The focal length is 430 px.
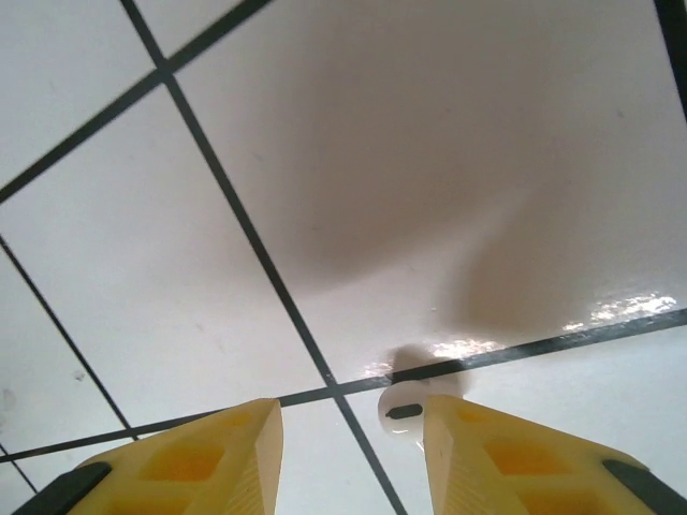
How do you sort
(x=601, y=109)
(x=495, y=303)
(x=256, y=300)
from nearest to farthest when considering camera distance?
1. (x=601, y=109)
2. (x=495, y=303)
3. (x=256, y=300)

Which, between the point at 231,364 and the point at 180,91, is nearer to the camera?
the point at 180,91

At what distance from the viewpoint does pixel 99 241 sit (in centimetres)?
13.7

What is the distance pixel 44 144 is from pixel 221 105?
0.216 ft

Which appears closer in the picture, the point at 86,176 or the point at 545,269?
the point at 545,269

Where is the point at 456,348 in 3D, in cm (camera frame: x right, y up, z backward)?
(2.9, -2.2, -11.0)

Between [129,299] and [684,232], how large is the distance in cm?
15.3

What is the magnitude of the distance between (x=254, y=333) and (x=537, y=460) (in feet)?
0.280

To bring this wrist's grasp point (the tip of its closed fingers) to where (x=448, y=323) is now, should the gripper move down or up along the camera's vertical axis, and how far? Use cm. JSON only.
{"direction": "up", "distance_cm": 1.9}

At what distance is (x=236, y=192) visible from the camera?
0.113m

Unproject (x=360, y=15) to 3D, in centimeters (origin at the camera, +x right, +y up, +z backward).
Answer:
(0.4, 5.1, -8.8)

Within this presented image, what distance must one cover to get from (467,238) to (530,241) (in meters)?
0.014

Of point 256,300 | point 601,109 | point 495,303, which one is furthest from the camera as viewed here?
point 256,300

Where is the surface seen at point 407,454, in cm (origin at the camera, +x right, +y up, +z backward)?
(2.0, -5.9, -12.9)

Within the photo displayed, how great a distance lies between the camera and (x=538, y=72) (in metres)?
0.081

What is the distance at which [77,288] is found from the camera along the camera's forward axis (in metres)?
0.149

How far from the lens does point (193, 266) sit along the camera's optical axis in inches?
5.03

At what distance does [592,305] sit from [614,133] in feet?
0.122

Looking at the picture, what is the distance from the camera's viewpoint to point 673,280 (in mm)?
88

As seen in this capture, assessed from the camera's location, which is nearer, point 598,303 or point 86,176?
point 598,303

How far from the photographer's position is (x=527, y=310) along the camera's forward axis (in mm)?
100

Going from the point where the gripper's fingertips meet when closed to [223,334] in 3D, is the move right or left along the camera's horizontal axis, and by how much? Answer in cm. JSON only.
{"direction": "left", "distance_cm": 4.0}

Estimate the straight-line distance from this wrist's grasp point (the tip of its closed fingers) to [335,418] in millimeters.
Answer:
42

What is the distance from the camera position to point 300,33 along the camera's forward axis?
0.093 meters

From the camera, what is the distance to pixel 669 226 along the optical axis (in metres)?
0.084

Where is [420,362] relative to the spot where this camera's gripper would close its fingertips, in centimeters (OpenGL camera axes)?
(1.9, 0.7, -2.2)

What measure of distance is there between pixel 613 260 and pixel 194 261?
109 mm
